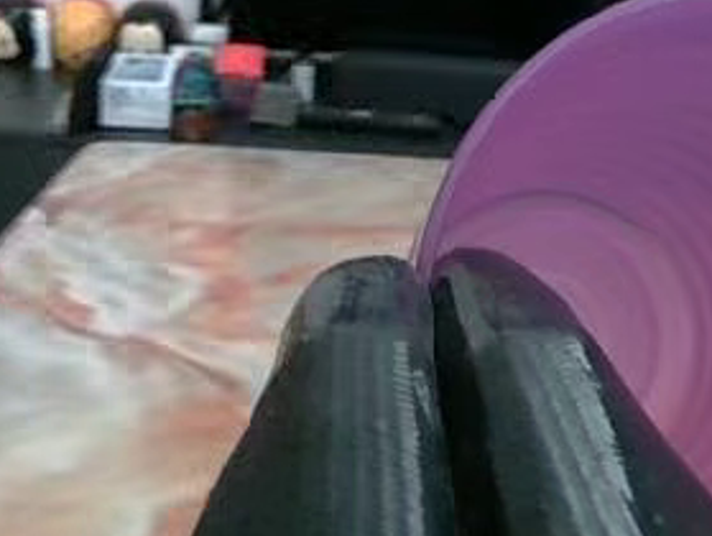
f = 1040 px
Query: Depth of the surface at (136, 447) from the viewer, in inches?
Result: 17.7 in
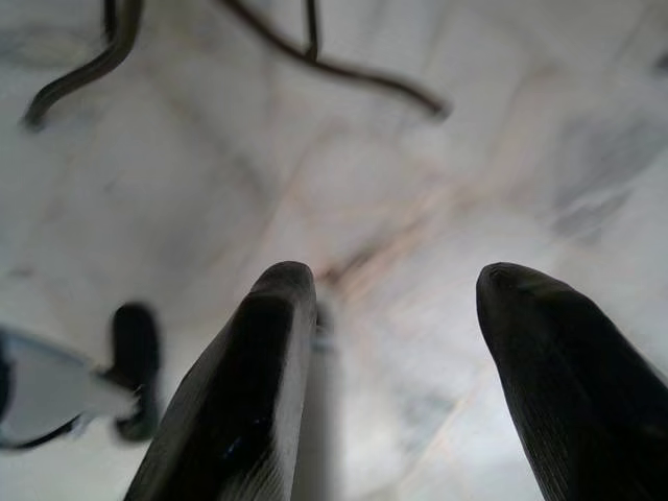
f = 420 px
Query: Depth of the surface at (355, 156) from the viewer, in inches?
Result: 25.8 in
